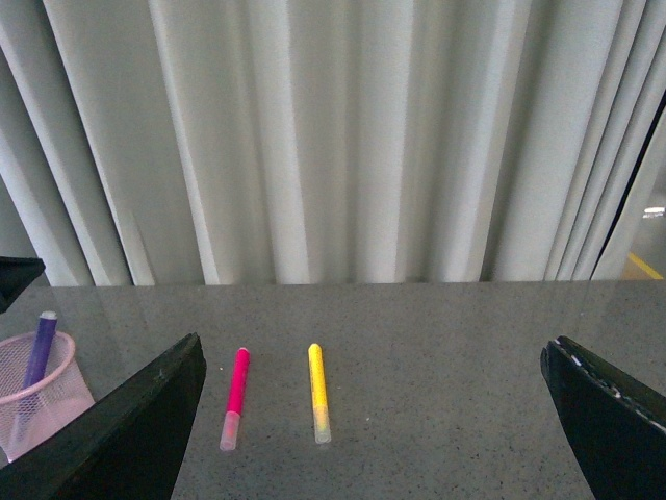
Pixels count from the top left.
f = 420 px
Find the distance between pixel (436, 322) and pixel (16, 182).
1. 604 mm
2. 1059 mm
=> 1
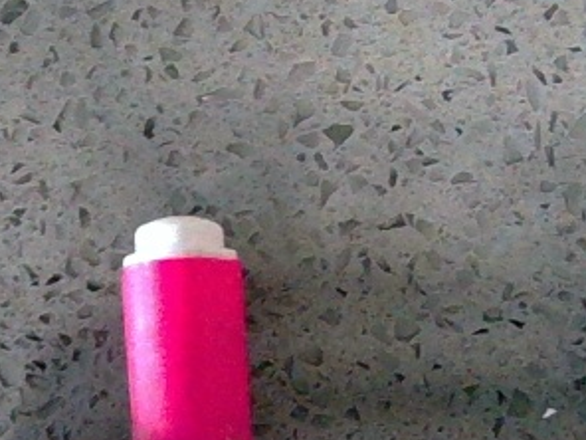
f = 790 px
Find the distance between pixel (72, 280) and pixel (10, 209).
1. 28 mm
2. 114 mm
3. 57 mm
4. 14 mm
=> 4
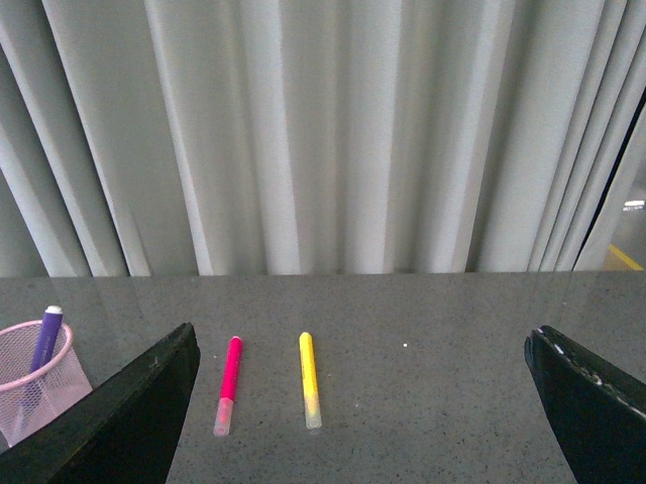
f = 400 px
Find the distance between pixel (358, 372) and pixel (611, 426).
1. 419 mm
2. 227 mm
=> 1
